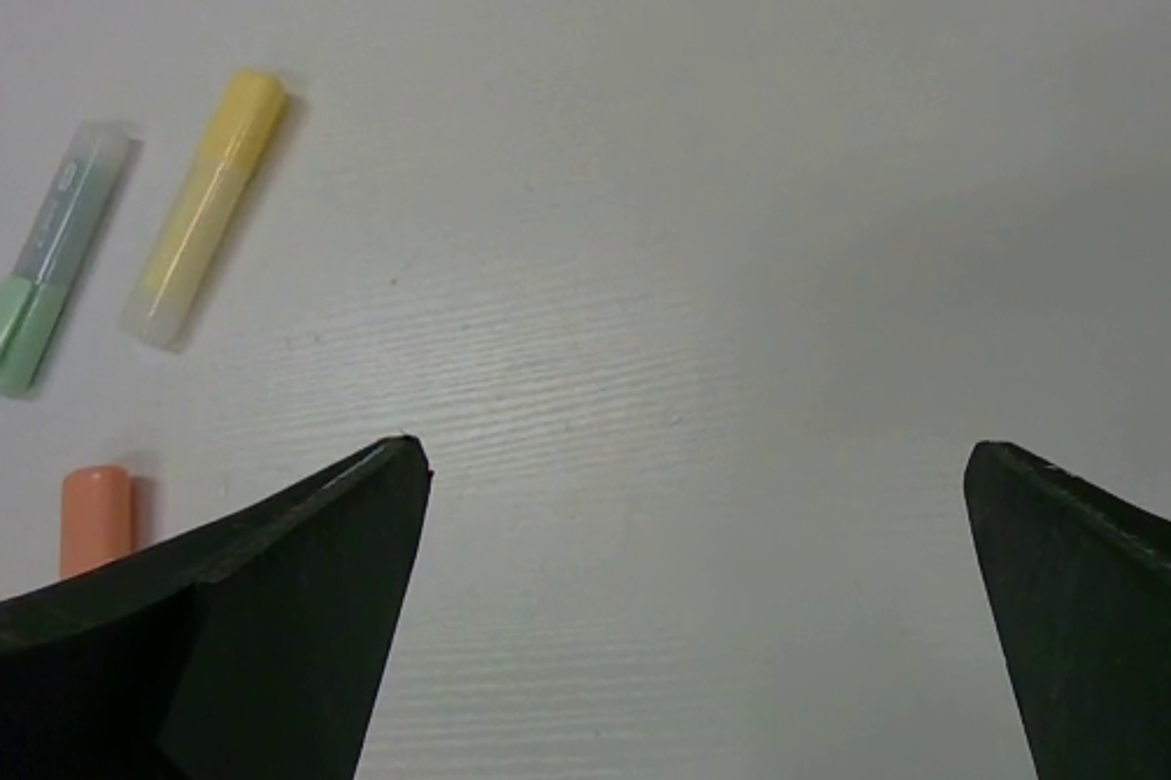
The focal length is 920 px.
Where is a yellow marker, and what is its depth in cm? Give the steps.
Location: (229, 150)
Edge pixels: (142, 341), (266, 74)
Size in pixels = √((266 - 142)² + (341 - 74)²) = 294 px
Real size ≈ 11.6 cm
Distance = focal length × real size / size in pixels = 920 × 11.6 / 294 = 36.3 cm
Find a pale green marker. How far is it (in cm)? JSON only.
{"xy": [8, 348], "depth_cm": 35.5}
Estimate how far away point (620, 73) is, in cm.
36.2
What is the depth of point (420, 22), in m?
0.386
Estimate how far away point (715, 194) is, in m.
0.340
